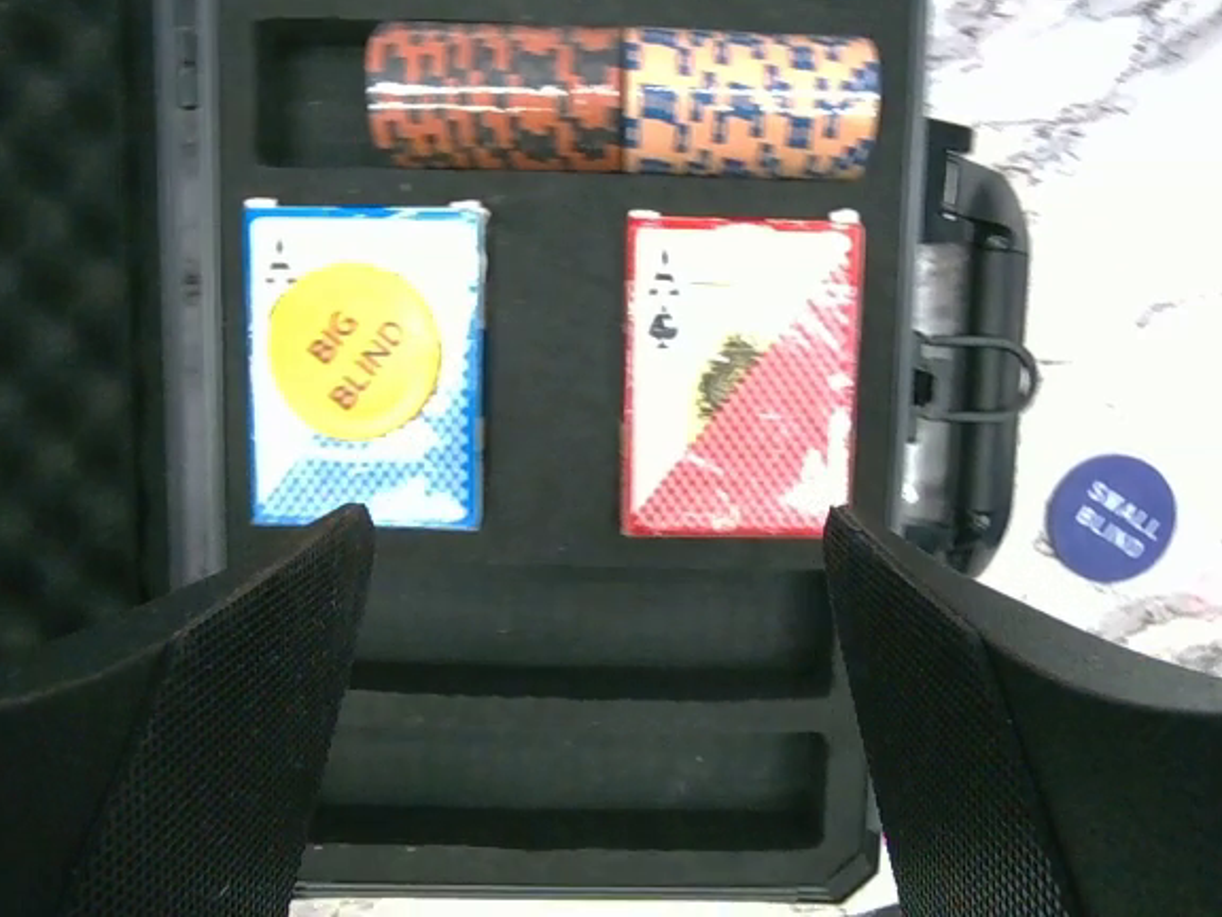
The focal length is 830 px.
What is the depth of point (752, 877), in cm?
26.4
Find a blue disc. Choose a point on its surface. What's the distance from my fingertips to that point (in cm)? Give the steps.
Where the fingertips would meet: pixel (597, 523), depth: about 14.9 cm
Blue disc: pixel (1110, 512), depth: about 30.5 cm
Ahead = object depth - fingertip depth = 30.5 - 14.9 = 15.6 cm
Right of the fingertips: about 18.3 cm
Down from the fingertips: about 1.6 cm
Straight-line distance = sqrt(ahead^2 + right^2 + down^2) = sqrt(15.6^2 + 18.3^2 + 1.6^2) = 24.1 cm
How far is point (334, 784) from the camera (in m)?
0.271
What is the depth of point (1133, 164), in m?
0.296
